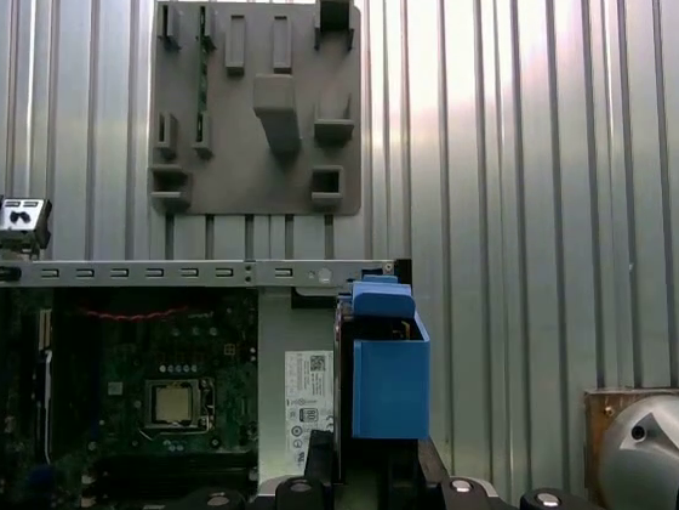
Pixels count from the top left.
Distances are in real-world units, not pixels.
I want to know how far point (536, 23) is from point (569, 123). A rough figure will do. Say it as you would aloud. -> eleven centimetres
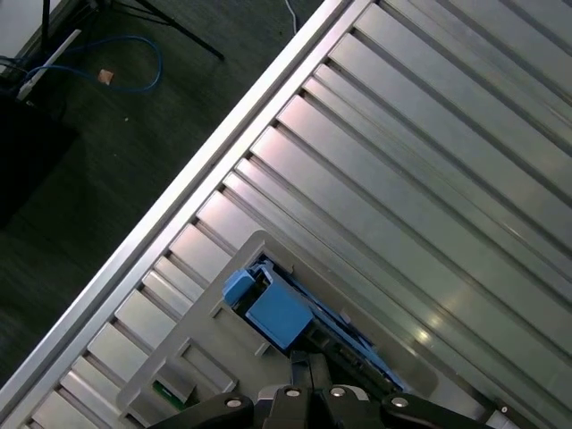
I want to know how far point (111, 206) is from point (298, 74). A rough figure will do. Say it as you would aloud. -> one hundred one centimetres
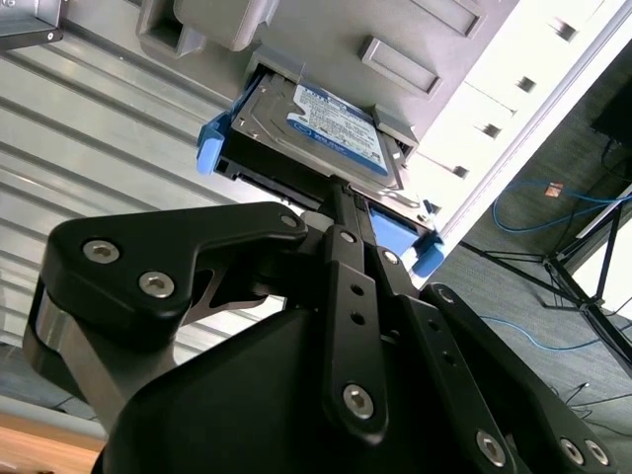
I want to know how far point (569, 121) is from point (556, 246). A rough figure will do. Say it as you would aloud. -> thirty-eight centimetres
